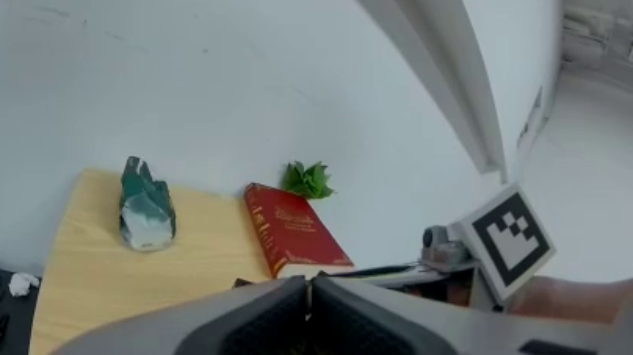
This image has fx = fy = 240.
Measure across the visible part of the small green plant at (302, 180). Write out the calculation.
Physical size ≈ 14.2 cm
Edges: (282, 179), (328, 182)
Size in the image = √((328 - 282)² + (182 - 179)²) = 46 px
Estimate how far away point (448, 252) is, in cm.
16.3
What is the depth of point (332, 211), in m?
0.859
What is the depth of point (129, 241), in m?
0.277
